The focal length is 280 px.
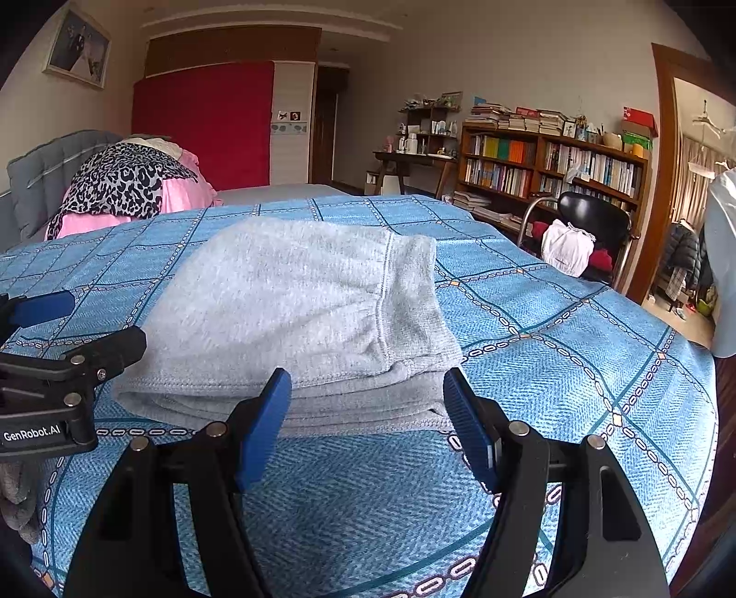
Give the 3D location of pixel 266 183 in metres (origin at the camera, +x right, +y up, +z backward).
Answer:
(-1.209, 1.439, -3.119)

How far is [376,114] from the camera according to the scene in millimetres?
3557

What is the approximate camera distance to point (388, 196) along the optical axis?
2.296ft

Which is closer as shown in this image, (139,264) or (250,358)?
(250,358)

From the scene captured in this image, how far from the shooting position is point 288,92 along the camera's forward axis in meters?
2.873

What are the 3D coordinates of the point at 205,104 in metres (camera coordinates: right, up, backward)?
(-1.879, 2.311, -2.338)

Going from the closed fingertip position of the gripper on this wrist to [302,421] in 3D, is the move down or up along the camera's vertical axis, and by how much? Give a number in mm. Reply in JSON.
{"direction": "down", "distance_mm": 30}

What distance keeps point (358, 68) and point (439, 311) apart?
5.463m

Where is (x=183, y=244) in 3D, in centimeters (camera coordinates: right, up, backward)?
(-32.4, 10.1, -42.4)

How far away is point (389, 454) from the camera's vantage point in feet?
0.429

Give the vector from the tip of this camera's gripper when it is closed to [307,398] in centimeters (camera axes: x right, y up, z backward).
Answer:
(-3.2, -1.6, -1.4)

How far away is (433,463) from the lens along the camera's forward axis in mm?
123

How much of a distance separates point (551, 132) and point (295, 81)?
3.165m

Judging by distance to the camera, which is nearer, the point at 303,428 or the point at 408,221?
the point at 303,428

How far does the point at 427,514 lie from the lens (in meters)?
0.098

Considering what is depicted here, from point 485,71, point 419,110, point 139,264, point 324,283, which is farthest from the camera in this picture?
point 419,110

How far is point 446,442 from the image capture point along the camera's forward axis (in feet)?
0.442

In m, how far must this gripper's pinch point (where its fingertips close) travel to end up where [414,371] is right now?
0.041

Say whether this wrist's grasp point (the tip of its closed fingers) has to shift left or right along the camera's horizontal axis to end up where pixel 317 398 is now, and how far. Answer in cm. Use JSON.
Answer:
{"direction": "left", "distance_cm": 2.7}

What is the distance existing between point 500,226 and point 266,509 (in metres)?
2.263

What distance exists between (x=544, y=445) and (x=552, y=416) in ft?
0.364

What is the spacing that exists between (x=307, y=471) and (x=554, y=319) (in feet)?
0.934

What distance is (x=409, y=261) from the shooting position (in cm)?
22.5

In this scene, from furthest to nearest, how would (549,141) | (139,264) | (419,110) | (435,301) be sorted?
(419,110)
(549,141)
(139,264)
(435,301)

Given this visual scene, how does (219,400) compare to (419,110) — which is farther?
(419,110)

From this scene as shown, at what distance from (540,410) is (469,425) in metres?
0.107

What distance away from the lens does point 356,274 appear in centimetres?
22.1
